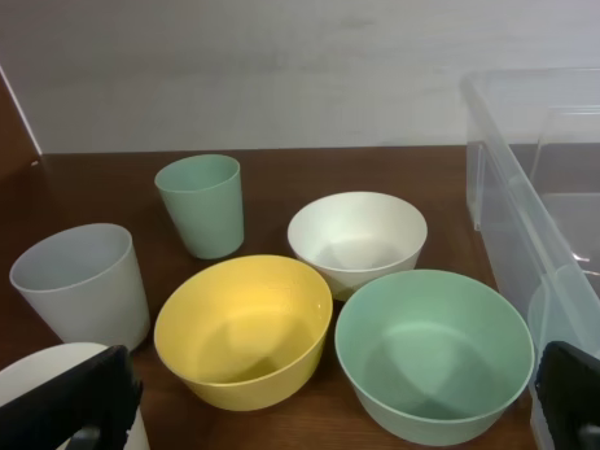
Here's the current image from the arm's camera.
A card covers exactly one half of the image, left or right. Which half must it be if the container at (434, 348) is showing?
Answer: left
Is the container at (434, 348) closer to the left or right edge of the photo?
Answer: right
